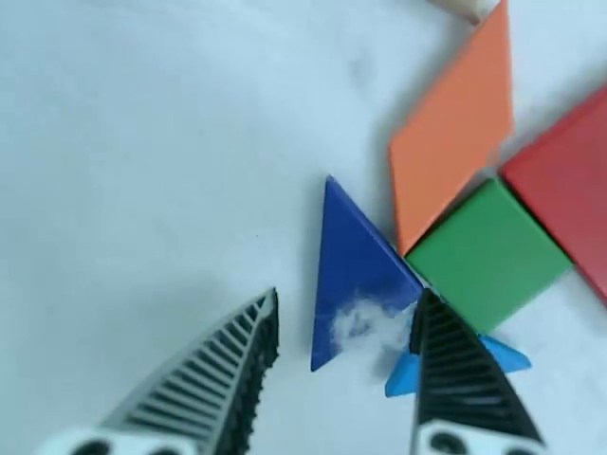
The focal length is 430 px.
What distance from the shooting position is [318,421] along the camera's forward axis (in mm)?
155

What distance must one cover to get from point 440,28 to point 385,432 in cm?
13.4

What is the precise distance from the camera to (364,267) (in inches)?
5.39

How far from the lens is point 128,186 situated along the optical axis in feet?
0.46

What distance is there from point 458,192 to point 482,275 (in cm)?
2.6

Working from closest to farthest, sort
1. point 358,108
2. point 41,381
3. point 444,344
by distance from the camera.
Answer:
point 444,344 < point 358,108 < point 41,381

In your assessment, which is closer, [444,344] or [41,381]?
[444,344]

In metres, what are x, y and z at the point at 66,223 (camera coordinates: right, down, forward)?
(-0.076, 0.000, 0.145)

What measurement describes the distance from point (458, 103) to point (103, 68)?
0.351 feet

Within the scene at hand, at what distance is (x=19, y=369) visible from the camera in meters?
0.17

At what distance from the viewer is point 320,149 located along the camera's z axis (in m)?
0.13

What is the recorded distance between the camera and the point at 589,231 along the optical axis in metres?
0.12

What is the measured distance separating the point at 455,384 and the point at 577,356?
0.07m

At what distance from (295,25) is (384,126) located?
40 mm

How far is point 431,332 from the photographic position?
10.9cm

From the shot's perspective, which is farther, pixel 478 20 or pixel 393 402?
pixel 393 402

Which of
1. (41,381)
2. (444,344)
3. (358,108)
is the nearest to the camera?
(444,344)

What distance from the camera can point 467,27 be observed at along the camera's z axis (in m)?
0.12

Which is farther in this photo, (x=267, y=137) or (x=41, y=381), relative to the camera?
(x=41, y=381)

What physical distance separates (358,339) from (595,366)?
2.93 inches

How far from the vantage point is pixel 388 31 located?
0.12 metres

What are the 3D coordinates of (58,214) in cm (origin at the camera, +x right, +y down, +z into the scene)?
(-7.8, -0.3, 14.5)

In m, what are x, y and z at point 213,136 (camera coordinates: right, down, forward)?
(-0.025, -0.026, 0.134)
